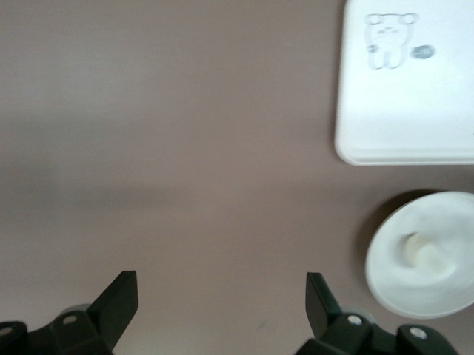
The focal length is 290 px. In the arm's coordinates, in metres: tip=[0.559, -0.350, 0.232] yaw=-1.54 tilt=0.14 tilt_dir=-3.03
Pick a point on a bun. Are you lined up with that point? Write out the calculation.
Bun: pixel (420, 249)
Spot straight below the gripper: (229, 186)
Error right in the image ≈ 0.252 m
Error up in the image ≈ -0.083 m
Image right, in the arm's axes = (cos(yaw), sin(yaw)) = (cos(-1.54), sin(-1.54)) = (0.031, -1.000)
Image up, in the arm's axes = (-sin(yaw), cos(yaw)) = (1.000, 0.031)
Move = error right × image right + error up × image up = 0.252 × (0.031, -1.000) + (-0.083) × (1.000, 0.031) = (-0.075, -0.255) m
Target = tip + move = (0.559, -0.350) + (-0.075, -0.255) = (0.484, -0.605) m
Length of the move = √((-0.075)² + (-0.255)²) = 0.266 m
Lined up (within 0.02 m)? 0.266 ≥ 0.02, so no
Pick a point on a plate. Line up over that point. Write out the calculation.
Plate: pixel (385, 270)
Spot straight below the gripper: (229, 186)
Error right in the image ≈ 0.227 m
Error up in the image ≈ -0.132 m
Image right, in the arm's axes = (cos(yaw), sin(yaw)) = (cos(-1.54), sin(-1.54)) = (0.031, -1.000)
Image up, in the arm's axes = (-sin(yaw), cos(yaw)) = (1.000, 0.031)
Move = error right × image right + error up × image up = 0.227 × (0.031, -1.000) + (-0.132) × (1.000, 0.031) = (-0.125, -0.231) m
Target = tip + move = (0.559, -0.350) + (-0.125, -0.231) = (0.434, -0.581) m
Length of the move = √((-0.125)² + (-0.231)²) = 0.263 m
Lined up already (within 0.02 m)? 0.263 ≥ 0.02, so no
